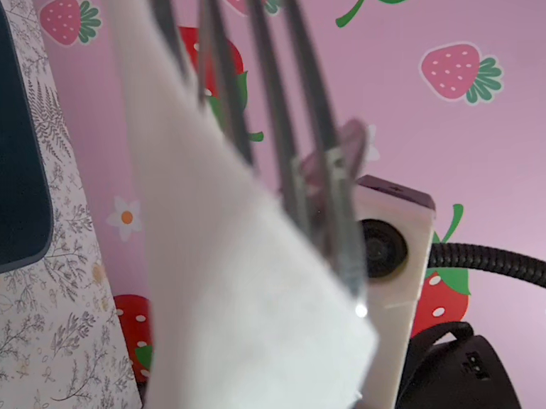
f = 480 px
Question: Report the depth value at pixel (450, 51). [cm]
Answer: 63.8 centimetres.

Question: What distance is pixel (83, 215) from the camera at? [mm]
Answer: 595 millimetres.

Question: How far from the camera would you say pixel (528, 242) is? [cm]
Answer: 65.6 centimetres.

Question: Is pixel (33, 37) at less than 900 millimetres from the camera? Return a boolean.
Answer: True

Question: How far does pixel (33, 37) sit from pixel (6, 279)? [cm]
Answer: 32.1 centimetres.

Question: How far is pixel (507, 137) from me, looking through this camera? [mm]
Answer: 644 millimetres.

